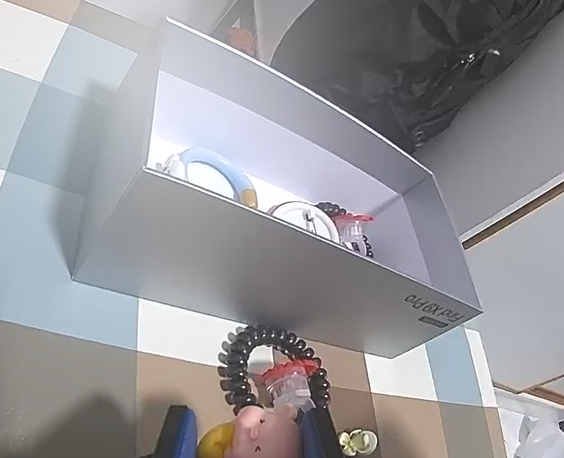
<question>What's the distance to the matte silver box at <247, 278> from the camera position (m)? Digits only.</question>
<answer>0.170</answer>
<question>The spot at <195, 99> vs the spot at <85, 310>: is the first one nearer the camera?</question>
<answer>no</answer>
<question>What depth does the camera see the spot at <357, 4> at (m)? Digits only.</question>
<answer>0.559</answer>
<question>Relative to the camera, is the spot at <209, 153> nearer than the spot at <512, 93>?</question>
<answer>yes</answer>
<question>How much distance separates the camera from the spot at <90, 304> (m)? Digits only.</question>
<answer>0.156</answer>
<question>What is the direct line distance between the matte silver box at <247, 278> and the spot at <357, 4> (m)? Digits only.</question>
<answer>0.514</answer>
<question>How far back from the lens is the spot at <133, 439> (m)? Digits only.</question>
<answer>0.138</answer>
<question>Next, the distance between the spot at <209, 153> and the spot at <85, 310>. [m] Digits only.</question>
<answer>0.110</answer>
